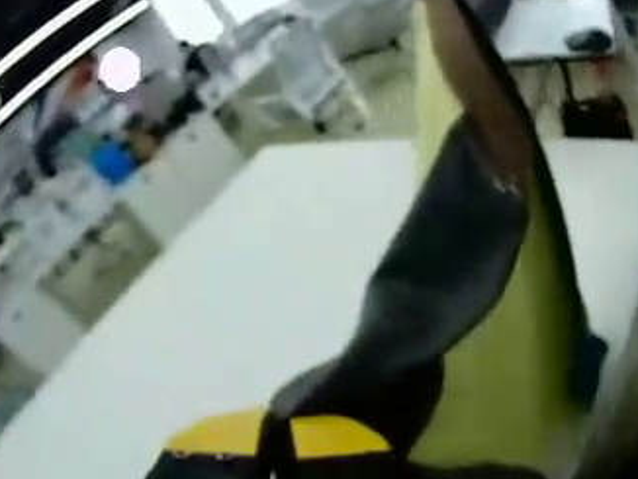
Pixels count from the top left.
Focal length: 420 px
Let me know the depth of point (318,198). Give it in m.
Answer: approximately 0.98 m
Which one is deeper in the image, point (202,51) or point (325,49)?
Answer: point (202,51)
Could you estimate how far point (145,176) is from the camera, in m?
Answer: approximately 2.35 m
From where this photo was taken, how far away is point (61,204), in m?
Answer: approximately 2.19 m
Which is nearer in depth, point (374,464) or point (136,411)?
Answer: point (374,464)
